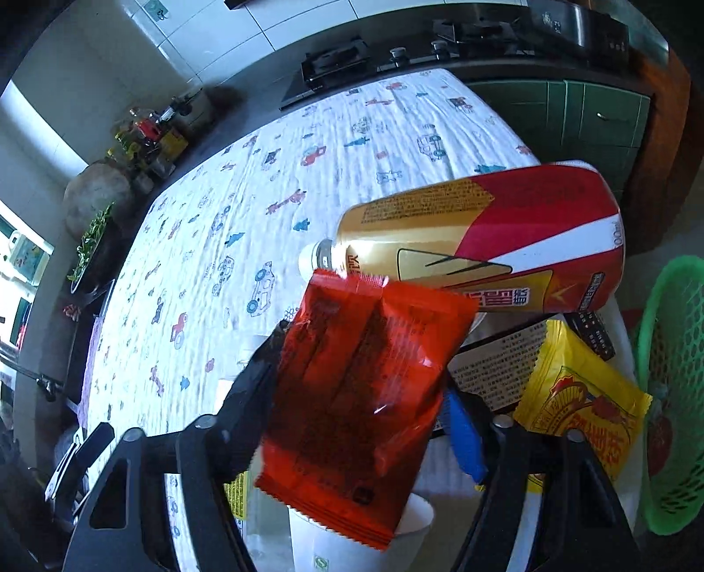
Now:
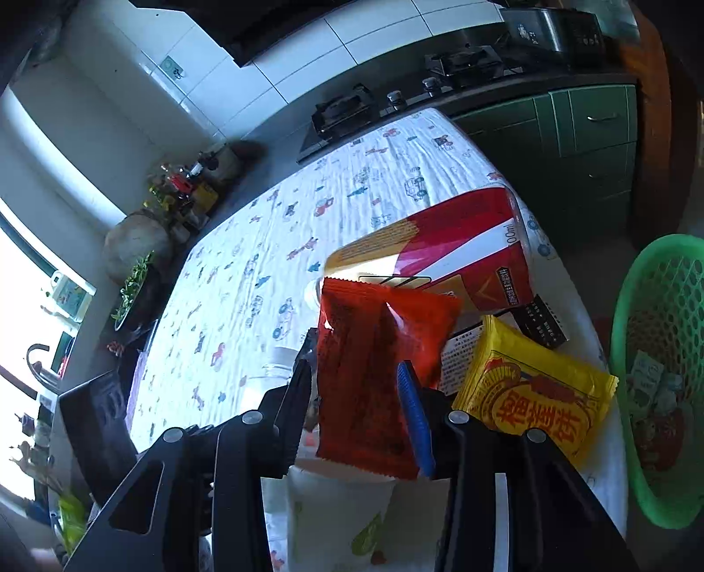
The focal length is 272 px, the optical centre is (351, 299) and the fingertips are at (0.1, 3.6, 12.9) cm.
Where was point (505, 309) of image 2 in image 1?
[562, 313]
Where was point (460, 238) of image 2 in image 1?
[557, 224]
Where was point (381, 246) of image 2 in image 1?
[435, 210]
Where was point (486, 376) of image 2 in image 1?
[556, 398]
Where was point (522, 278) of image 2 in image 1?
[609, 286]
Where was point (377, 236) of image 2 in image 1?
[424, 195]
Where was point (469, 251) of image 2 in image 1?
[568, 243]
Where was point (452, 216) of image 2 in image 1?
[542, 191]
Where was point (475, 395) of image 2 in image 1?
[541, 417]
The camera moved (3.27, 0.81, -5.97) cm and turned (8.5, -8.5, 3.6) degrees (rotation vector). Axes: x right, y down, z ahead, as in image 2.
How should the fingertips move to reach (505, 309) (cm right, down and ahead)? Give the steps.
In image 1: (562, 313)
Lens distortion: too large to triangulate
Depth by eye ≈ 16.5 cm
Right of the camera ≈ 10.6 cm
Down from the camera ≈ 0.7 cm
Offset = (right, down, depth) - fingertips = (10.6, 0.7, 16.5) - (0.1, 3.6, 12.9) = (10.5, -2.9, 3.6) cm
Between the fingers? no
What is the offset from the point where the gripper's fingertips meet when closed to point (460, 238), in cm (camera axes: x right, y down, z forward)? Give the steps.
In image 1: (557, 224)
Lens distortion: too large to triangulate
Depth by eye ≈ 12.9 cm
Right of the camera ≈ 5.6 cm
Down from the camera ≈ -3.1 cm
Offset = (right, down, depth) - fingertips = (5.6, -3.1, 12.9) - (0.1, 3.6, 12.9) = (5.5, -6.7, 0.0) cm
Between the fingers? no
